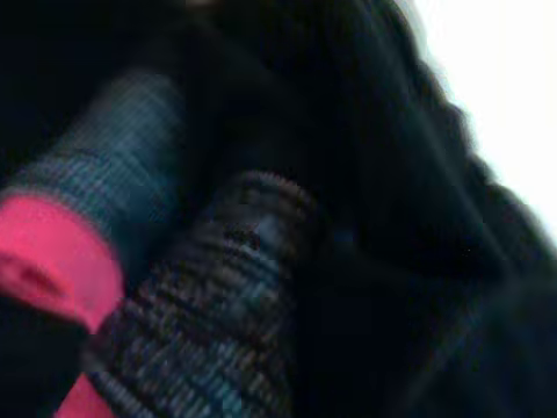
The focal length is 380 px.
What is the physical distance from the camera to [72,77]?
0.153 m

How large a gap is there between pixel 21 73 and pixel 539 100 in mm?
426

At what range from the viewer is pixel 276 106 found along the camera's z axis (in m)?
0.141

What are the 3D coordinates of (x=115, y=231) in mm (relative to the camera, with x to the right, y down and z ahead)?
(-46, 6, 103)

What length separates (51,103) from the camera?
147mm

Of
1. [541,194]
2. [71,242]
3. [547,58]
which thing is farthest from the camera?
[541,194]

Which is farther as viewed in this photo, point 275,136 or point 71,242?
point 275,136

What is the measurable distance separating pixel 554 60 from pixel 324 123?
328 millimetres

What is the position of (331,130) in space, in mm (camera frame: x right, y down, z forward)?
(19, -29, 141)

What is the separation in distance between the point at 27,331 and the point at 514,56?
429mm

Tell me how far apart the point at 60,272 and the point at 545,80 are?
430 mm

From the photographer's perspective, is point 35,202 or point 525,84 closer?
point 35,202

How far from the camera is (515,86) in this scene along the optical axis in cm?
37.6

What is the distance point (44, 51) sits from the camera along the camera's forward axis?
152 mm

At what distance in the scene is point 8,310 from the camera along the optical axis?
12.2cm

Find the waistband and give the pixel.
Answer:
(203, 314)

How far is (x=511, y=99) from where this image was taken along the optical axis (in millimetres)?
385

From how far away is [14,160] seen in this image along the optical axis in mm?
136
